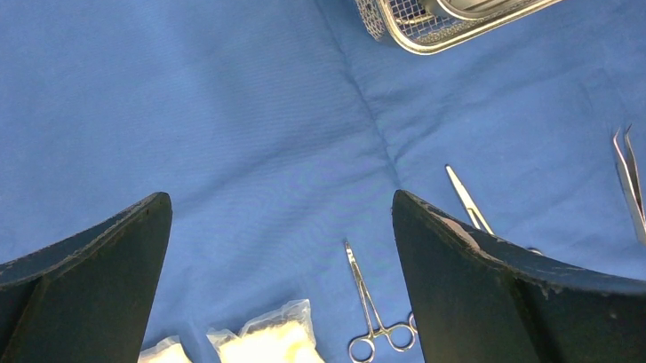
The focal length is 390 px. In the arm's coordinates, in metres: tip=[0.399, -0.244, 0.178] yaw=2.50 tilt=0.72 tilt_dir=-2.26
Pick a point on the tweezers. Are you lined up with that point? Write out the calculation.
Tweezers: at (626, 162)
Going straight down, the gripper lands at: (273, 142)
Gap right in the image ≈ 0.303 m
Gap up in the image ≈ -0.022 m
Image right, in the arm's axes = (cos(yaw), sin(yaw)) = (cos(2.50), sin(2.50)) = (-0.801, 0.598)
Image up, in the arm's axes = (-sin(yaw), cos(yaw)) = (-0.598, -0.801)
Move = gap right × image right + gap up × image up = 0.303 × (-0.801, 0.598) + (-0.022) × (-0.598, -0.801) = (-0.230, 0.199) m
Target = tip + move = (0.399, -0.244) + (-0.230, 0.199) = (0.169, -0.045) m
Distance to move = √((-0.230)² + 0.199²) = 0.304 m
Lined up (within 0.02 m)? 0.304 ≥ 0.02, so no
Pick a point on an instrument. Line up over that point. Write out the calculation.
Instrument: at (385, 331)
Going straight down, the gripper lands at: (273, 142)
Gap right in the image ≈ 0.100 m
Gap up in the image ≈ -0.175 m
Image right, in the arm's axes = (cos(yaw), sin(yaw)) = (cos(2.50), sin(2.50)) = (-0.801, 0.598)
Image up, in the arm's axes = (-sin(yaw), cos(yaw)) = (-0.598, -0.801)
Move = gap right × image right + gap up × image up = 0.100 × (-0.801, 0.598) + (-0.175) × (-0.598, -0.801) = (0.025, 0.200) m
Target = tip + move = (0.399, -0.244) + (0.025, 0.200) = (0.424, -0.044) m
Distance to move = √(0.025² + 0.200²) = 0.202 m
Already lined up (within 0.02 m)? 0.202 ≥ 0.02, so no
